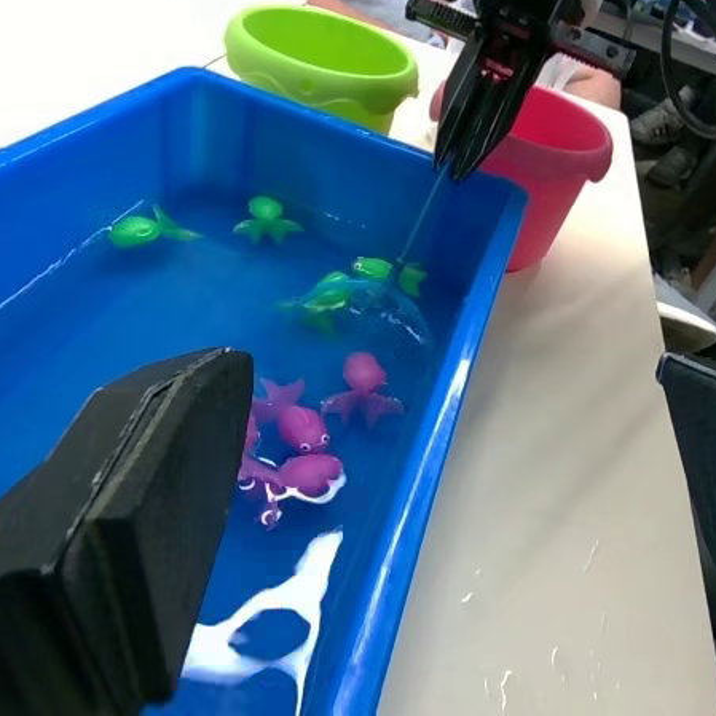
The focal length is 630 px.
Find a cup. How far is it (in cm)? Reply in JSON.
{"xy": [557, 125], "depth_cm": 43.6}
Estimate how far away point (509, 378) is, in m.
0.340
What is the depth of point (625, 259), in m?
0.496
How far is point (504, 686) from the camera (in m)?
0.219
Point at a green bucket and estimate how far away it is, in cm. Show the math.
Pixel: (351, 77)
Endpoints: (230, 26), (415, 94)
Span in the image = sqrt((415 - 230)**2 + (94 - 26)**2) = 197 px
Actual span ~ 10.8 cm
Depth = focal length * actual span / span in the image = 630 * 10.8 / 197 = 34.5 cm
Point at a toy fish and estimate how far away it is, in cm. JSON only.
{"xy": [134, 230], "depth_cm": 30.0}
